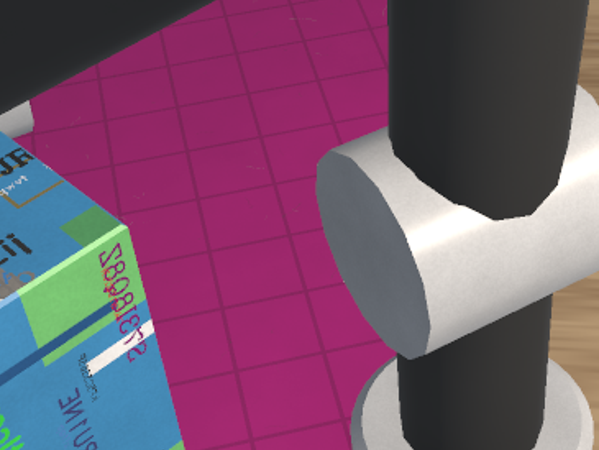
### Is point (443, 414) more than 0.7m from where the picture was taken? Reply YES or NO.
NO

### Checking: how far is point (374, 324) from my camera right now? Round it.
0.36m

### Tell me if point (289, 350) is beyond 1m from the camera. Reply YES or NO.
NO

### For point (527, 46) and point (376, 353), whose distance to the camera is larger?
point (376, 353)

